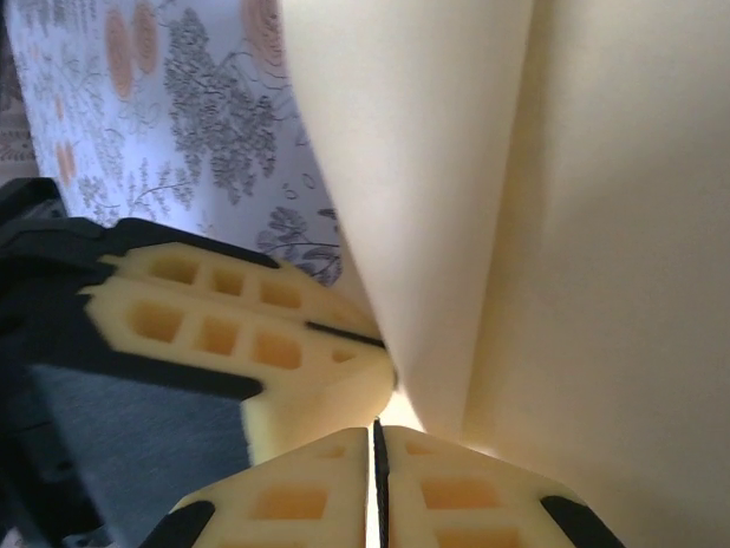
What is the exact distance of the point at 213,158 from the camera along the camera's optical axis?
165mm

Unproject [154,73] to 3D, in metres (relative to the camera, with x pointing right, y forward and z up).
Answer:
(-0.088, 0.192, 0.084)

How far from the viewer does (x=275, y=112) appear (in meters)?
0.13

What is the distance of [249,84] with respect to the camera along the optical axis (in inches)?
5.36

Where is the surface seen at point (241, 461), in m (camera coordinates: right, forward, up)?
(-0.022, 0.084, -0.034)

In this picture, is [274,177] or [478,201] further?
[274,177]

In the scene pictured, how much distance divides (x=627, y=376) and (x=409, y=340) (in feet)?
0.15

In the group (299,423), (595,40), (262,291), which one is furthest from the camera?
(262,291)

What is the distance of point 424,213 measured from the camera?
9.5 centimetres

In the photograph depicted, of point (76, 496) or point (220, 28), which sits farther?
point (220, 28)

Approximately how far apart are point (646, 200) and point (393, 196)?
0.164 feet

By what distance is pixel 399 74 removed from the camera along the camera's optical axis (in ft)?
0.30

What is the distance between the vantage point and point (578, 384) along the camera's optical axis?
0.08m

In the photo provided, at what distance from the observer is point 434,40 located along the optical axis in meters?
0.08

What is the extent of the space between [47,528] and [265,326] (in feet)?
0.21

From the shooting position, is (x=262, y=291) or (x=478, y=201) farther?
(x=262, y=291)

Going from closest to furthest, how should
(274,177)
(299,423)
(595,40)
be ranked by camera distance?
(595,40) → (299,423) → (274,177)

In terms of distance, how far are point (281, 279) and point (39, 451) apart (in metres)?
0.06

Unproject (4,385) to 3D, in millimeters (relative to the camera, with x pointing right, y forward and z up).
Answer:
(-60, 76, -19)

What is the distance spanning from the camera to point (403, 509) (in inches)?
2.38

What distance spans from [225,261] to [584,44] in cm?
8.5

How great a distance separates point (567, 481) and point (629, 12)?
0.08 meters

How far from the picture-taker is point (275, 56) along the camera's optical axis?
0.12 m
